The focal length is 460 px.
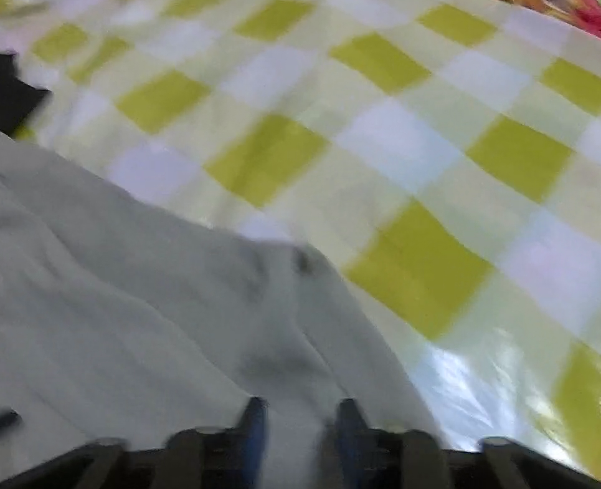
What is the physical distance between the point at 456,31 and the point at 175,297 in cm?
30.5

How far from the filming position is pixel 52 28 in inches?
16.60

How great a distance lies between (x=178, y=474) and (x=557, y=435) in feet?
0.532

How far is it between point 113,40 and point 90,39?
4.3cm

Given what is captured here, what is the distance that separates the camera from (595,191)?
0.236 metres

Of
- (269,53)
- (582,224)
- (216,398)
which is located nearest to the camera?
(216,398)

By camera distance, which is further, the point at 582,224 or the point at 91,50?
the point at 91,50

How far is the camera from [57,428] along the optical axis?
177 mm

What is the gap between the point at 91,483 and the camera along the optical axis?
0.209 feet

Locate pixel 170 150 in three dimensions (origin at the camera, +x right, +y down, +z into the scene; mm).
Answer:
(-79, -59, 275)

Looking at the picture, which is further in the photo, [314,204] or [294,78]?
[294,78]

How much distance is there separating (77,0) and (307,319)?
1.646 ft

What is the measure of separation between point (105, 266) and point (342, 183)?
127mm

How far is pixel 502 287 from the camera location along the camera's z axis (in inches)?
8.01

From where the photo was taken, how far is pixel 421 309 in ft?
0.644

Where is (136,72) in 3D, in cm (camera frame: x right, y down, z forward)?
(-12.6, -13.6, 32.9)

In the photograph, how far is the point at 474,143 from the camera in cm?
26.3

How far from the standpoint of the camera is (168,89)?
31.2 cm

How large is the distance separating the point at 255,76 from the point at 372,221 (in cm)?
14.6

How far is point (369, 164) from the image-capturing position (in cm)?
24.2

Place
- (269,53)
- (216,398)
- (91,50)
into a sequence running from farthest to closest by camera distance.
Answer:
1. (91,50)
2. (269,53)
3. (216,398)

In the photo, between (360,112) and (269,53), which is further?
(269,53)

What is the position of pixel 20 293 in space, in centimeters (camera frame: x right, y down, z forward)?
(-14.9, 2.2, 21.5)
